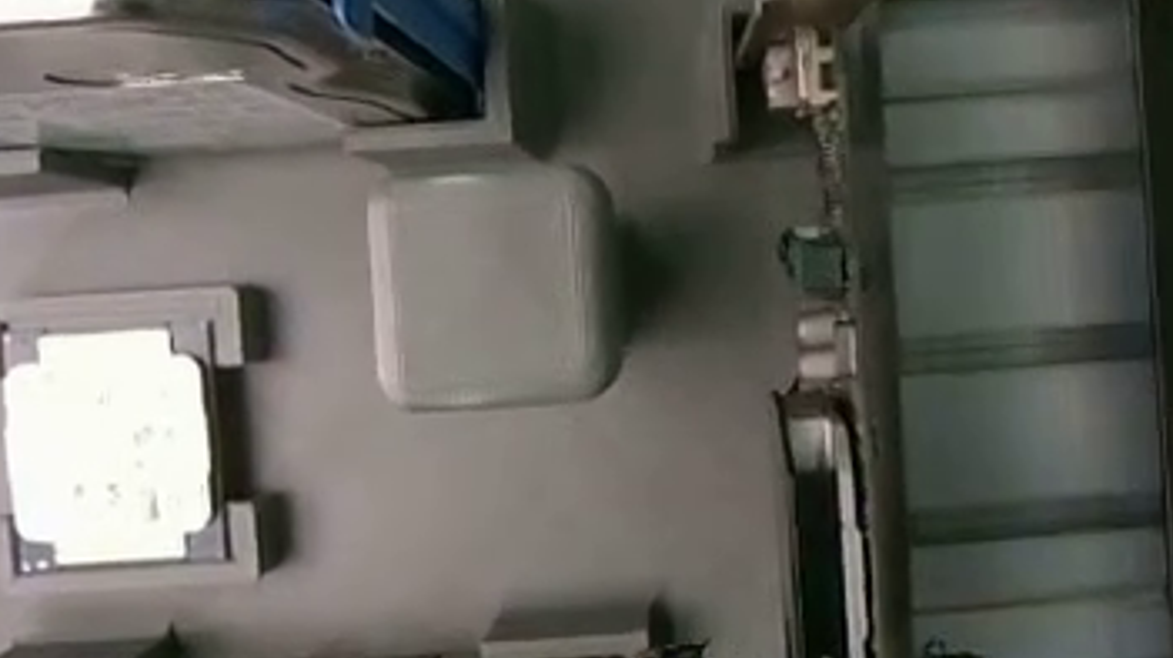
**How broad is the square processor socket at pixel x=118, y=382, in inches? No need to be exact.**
2

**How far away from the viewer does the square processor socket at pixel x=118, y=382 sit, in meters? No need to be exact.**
0.28

